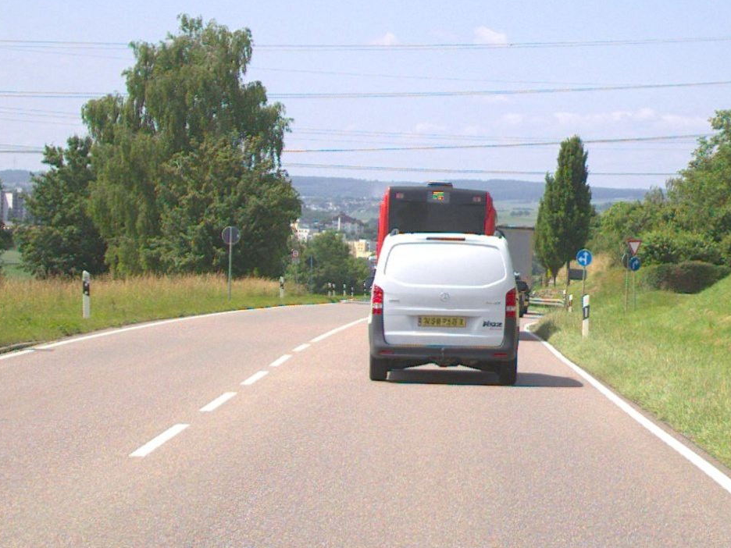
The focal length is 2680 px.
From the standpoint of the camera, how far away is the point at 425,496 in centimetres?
1694

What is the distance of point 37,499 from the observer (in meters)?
16.3

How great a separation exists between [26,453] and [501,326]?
42.7ft

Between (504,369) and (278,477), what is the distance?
15.2 m

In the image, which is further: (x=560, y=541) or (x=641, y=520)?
(x=641, y=520)

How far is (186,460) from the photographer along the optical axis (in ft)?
63.5

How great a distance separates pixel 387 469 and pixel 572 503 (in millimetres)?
2736

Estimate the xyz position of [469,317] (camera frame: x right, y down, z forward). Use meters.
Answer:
(1.26, 0.52, 32.23)

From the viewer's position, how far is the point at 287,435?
2228 centimetres

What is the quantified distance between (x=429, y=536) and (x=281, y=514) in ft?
4.43

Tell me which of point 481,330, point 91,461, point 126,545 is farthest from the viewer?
point 481,330

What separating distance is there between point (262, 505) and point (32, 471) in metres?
2.91

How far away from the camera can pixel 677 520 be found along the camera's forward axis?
15.5 metres

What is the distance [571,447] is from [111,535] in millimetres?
7879

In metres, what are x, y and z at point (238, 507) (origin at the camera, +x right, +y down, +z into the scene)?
(-0.76, 1.39, 16.09)

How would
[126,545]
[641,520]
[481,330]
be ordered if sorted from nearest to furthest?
[126,545], [641,520], [481,330]

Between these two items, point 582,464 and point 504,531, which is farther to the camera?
point 582,464

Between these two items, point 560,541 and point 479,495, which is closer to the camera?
point 560,541

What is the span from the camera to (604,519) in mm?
15612

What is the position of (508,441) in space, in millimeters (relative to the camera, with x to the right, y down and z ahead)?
(1181, 1373, 22023)

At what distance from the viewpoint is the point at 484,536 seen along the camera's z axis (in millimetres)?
14554

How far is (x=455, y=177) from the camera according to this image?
57.1 m

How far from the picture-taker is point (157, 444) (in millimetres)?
21037
